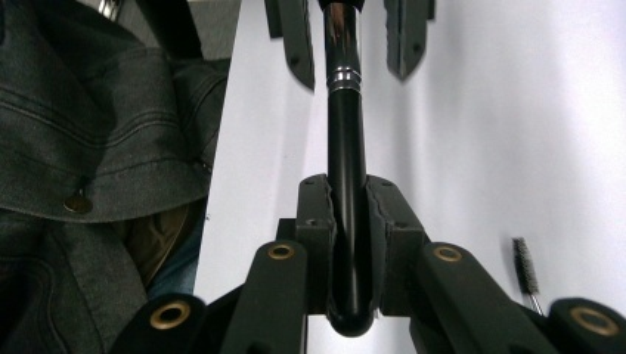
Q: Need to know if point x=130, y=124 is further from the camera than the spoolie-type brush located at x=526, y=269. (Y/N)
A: Y
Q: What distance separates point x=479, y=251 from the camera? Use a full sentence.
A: Point x=479, y=251 lies at roughly 164 mm from the camera.
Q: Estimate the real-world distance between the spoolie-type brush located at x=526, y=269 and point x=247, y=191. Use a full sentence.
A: The estimated distance from point x=247, y=191 to the spoolie-type brush located at x=526, y=269 is 153 mm.
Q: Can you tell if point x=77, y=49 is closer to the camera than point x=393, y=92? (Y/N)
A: N
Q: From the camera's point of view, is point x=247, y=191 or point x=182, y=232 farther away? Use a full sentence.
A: Given point x=182, y=232 and point x=247, y=191, the farther one from the lens is point x=182, y=232.
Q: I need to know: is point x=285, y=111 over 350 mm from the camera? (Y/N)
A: N
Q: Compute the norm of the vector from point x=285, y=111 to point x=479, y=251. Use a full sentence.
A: distance from point x=285, y=111 to point x=479, y=251 is roughly 137 mm
